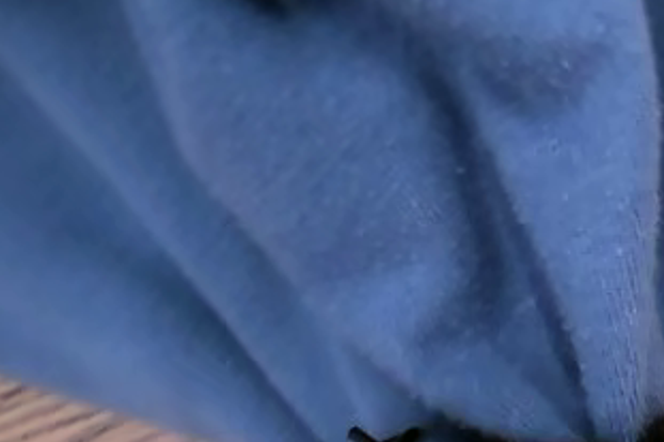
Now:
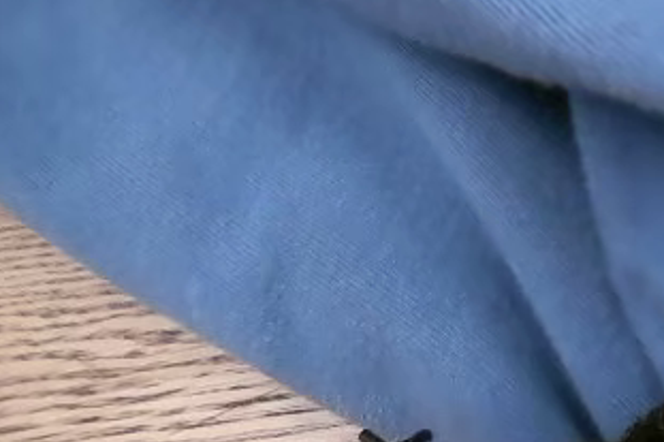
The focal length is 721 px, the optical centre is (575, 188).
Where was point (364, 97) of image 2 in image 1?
[60, 129]
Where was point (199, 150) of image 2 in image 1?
out of view
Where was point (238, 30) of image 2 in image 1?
out of view
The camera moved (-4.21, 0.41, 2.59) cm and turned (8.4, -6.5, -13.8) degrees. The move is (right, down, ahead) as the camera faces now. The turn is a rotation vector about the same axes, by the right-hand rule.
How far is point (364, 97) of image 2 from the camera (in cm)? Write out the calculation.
Match in image 1: (60, 129)
Lens distortion: small
Without the rotation = (60, 129) rotated by (-8.4, 6.5, 13.8) degrees = (193, 132)
Parallax in x = 193 - 364 = -171 px
Pixels from centre = 193 - 575 = -382 px
Depth = (focal length * move right - pixels from centre * move ahead) / parallax = (721 * (-4.21) - (-382) * 2.59) / (-171) = (-3035.41 - (-989.38)) / (-171) = -2046.03 / (-171) = 12.0 cm
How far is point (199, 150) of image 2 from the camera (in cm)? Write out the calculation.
Match in image 1: out of view, so can't triangulate
Depth ~ 12.5 cm
